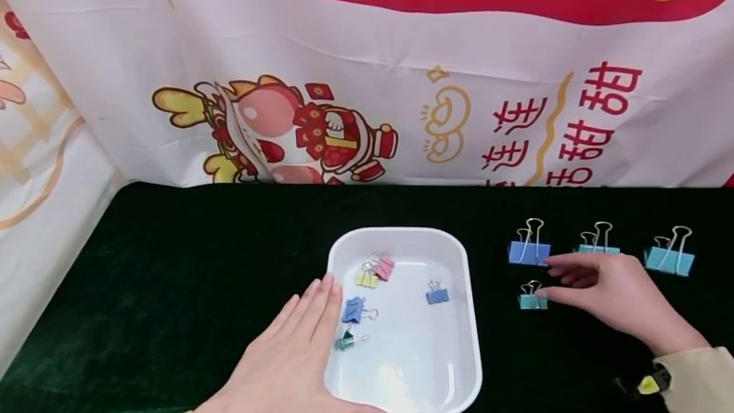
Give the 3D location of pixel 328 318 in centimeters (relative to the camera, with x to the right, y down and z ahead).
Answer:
(-3.9, 12.9, 45.8)

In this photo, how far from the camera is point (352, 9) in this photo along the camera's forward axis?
19.17 inches

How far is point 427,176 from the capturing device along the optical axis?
2.291 feet

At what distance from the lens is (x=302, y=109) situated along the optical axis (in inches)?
24.75

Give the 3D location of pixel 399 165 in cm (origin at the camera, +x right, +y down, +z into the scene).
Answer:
(5.0, -6.9, 67.7)

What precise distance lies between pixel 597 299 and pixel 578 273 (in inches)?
2.90

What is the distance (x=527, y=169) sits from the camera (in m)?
0.68

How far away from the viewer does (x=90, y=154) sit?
25.94 inches

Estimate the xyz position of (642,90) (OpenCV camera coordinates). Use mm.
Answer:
(334, -155, 536)

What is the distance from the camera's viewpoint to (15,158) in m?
0.54

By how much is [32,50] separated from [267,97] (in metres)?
0.28

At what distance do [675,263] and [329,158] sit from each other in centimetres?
50.8

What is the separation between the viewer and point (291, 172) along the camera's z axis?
702 millimetres

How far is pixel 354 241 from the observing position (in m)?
0.57

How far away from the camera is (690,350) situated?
0.38m

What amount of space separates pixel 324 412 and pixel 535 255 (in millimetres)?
349

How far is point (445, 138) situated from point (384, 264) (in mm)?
215

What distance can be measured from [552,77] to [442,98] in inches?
5.34
